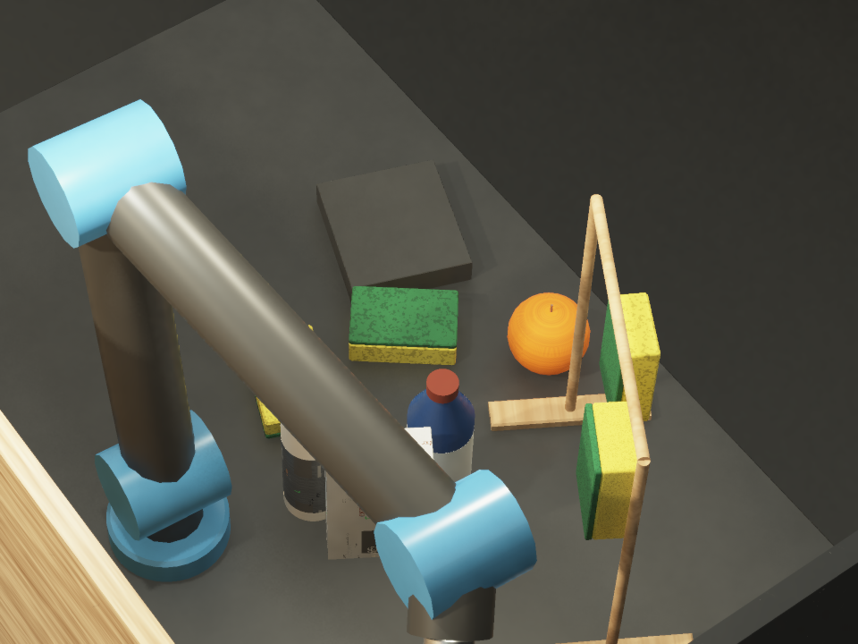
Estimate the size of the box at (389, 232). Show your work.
True span: about 13.2 cm
Opposite edges: (332, 244), (455, 219)
Span in the image = sqrt((455 - 332)^2 + (244 - 219)^2) = 126 px
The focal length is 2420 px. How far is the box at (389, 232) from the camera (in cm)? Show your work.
Distance = focal length * true span / span in the image = 2420 * 13.2 / 126 = 253.5 cm
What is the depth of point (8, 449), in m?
1.813
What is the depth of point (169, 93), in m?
2.648
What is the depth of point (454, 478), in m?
2.296
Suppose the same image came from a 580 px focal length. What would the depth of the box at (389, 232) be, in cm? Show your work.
Distance = focal length * true span / span in the image = 580 * 13.2 / 126 = 60.8 cm
